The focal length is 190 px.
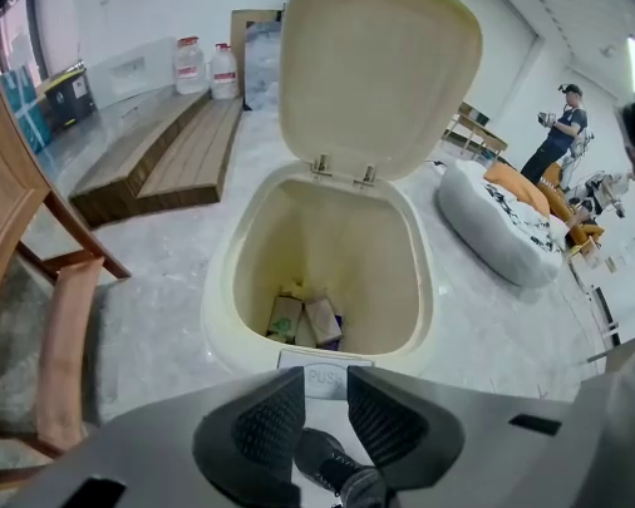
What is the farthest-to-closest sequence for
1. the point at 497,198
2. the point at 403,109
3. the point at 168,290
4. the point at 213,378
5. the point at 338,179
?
the point at 497,198 → the point at 168,290 → the point at 213,378 → the point at 338,179 → the point at 403,109

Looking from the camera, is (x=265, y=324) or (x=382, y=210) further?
(x=265, y=324)

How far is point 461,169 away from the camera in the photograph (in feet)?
2.819

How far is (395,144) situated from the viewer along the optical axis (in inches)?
8.78

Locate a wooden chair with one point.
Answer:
[42, 331]

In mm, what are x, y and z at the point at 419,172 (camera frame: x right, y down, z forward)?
(757, -633, 1280)

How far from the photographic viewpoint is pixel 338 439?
34.7 centimetres

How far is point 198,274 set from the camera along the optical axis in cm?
56.6

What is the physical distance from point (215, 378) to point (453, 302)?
2.806 ft

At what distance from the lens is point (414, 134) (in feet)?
0.679

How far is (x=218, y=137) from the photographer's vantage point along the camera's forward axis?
945 millimetres

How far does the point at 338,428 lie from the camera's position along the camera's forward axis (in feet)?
1.196

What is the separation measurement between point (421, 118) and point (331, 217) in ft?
0.632

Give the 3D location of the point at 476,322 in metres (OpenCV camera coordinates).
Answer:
(0.640, 0.264, 0.586)

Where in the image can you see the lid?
(377, 68)

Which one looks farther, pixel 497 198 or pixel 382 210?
pixel 497 198

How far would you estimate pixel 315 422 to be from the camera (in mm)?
371

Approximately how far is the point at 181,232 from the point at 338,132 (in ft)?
2.285

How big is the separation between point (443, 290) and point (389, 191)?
0.618 meters
